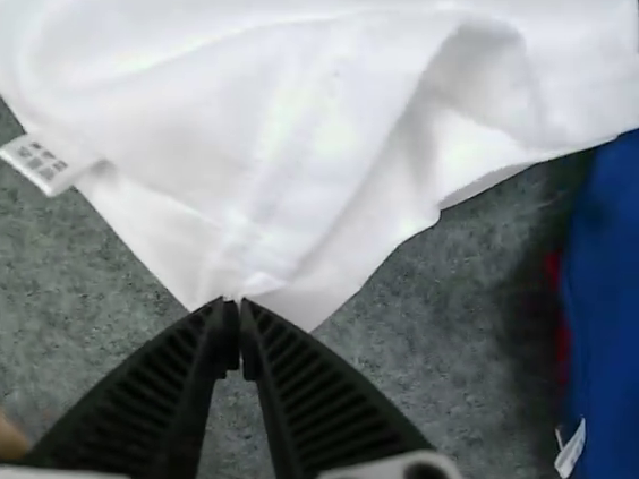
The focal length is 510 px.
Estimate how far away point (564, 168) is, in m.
0.165
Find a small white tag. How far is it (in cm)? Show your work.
Location: (569, 455)
Edge pixels: (559, 474), (585, 423)
Apparent span = √((585 - 559)² + (474 - 423)²) = 57 px
Actual span ≈ 1.9 cm
Depth = focal length · actual span / apparent span = 510 · 1.9 / 57 = 17.0 cm
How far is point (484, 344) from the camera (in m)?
0.196
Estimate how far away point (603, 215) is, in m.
0.143
